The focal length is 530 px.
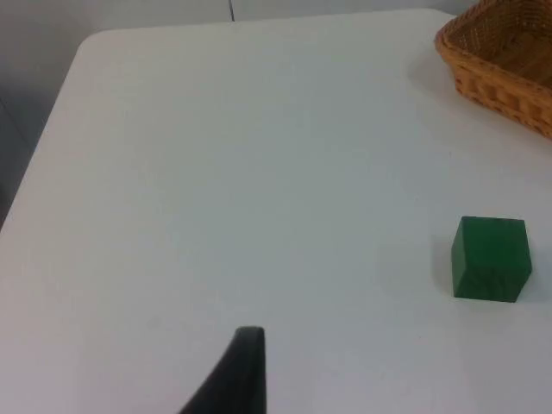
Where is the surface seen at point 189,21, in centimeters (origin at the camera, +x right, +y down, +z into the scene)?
(-12.5, -27.2, 74.0)

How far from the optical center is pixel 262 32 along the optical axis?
723 millimetres

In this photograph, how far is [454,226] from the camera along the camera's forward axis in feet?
1.608

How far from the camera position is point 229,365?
9.5 centimetres

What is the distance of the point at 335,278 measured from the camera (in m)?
0.463

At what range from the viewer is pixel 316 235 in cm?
49.4

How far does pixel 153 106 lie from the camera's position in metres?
0.637

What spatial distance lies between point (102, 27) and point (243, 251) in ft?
1.470

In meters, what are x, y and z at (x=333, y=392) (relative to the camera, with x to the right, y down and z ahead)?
(0.041, 0.132, 0.399)

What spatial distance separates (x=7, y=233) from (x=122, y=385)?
21.4 centimetres

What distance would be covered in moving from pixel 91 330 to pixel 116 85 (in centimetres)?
34.6

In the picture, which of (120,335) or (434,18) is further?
(434,18)

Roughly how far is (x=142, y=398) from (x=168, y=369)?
0.028 m

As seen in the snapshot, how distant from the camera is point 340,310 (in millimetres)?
443

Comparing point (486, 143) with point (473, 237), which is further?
point (486, 143)

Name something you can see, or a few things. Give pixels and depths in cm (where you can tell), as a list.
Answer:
- basket (504, 60)
- green cube (490, 258): 40.9 cm

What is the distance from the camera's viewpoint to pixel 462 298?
1.450 ft

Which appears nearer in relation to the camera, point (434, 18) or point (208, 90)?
point (208, 90)
